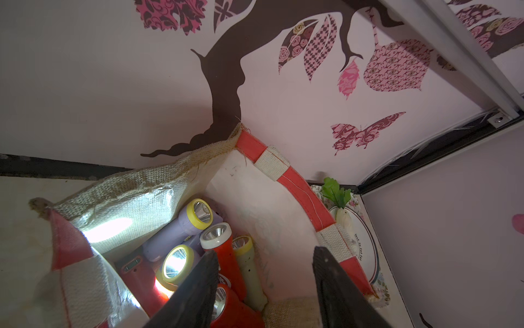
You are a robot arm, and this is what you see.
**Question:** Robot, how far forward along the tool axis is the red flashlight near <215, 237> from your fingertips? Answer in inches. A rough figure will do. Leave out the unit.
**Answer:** 5

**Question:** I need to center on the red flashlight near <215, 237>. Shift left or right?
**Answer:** left

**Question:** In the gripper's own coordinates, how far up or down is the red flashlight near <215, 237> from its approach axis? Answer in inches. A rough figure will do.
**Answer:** down: 5

